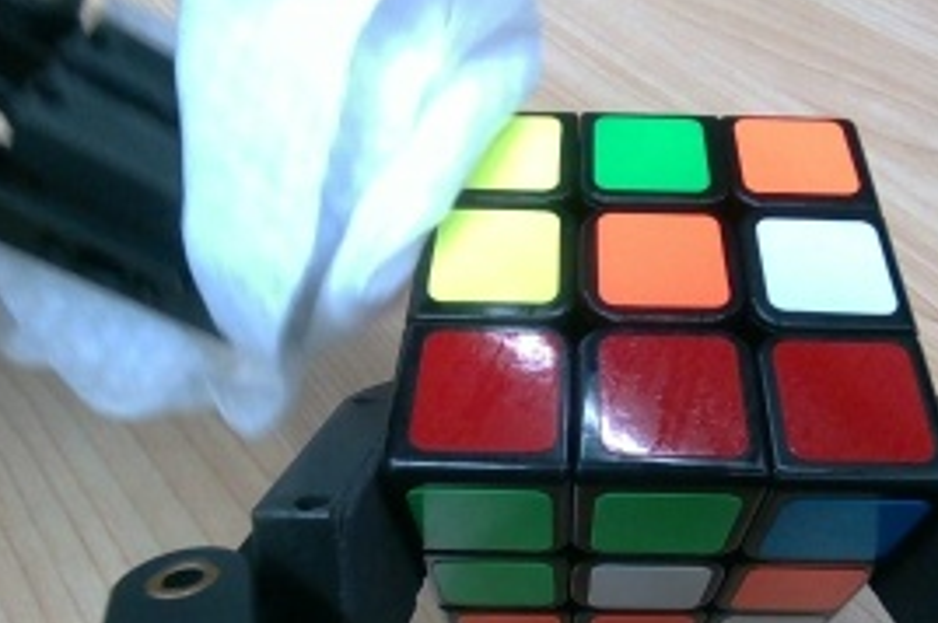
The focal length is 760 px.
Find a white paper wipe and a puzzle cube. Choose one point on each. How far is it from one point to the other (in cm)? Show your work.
White paper wipe: at (351, 82), depth: about 8.3 cm
Puzzle cube: at (666, 453), depth: about 6.6 cm
Difference in the image plane: about 5.1 cm
Depth difference = 8.3 - 6.6 = 1.7 cm
Straight-line distance = sqrt(difference in the image plane^2 + depth difference^2) = sqrt(5.1^2 + 1.7^2) = 5.4 cm
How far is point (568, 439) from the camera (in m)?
0.067
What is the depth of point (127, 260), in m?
0.086
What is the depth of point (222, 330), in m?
0.092
